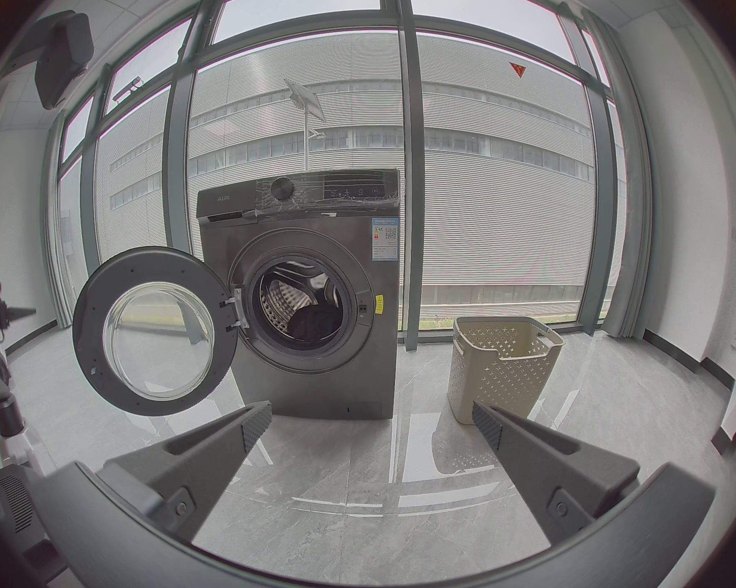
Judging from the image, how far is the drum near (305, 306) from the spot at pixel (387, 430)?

approximately 52.3 cm

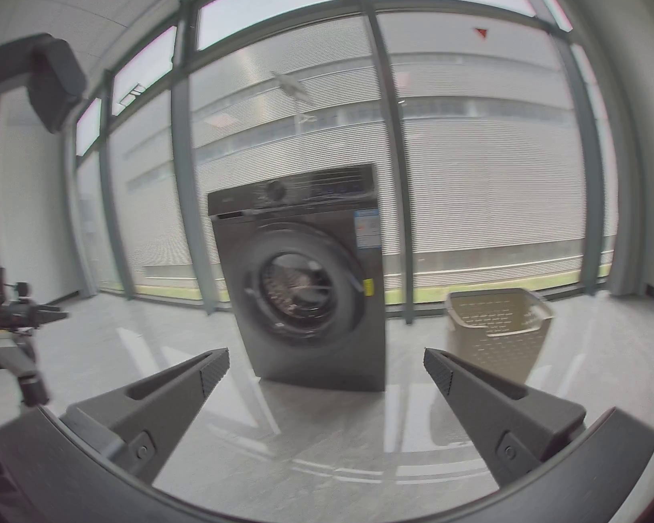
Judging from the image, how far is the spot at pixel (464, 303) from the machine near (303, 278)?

approximately 64.0 cm

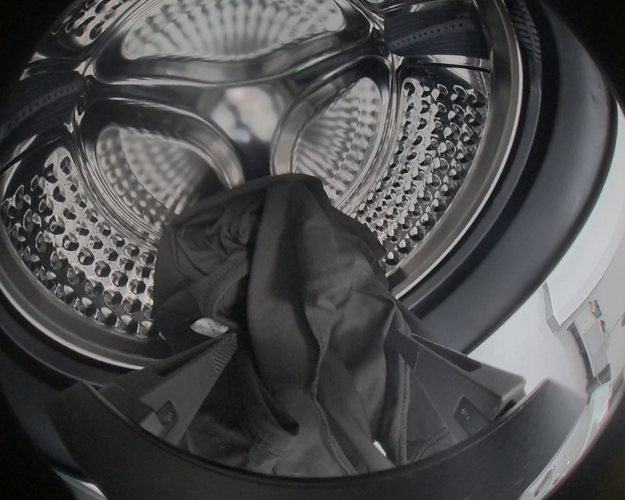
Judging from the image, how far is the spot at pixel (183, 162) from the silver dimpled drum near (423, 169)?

approximately 34.8 cm

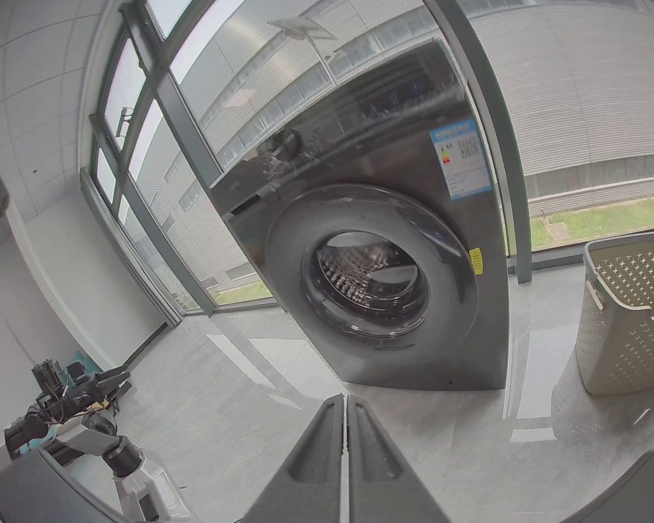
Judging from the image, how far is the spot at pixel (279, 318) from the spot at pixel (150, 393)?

approximately 146.4 cm

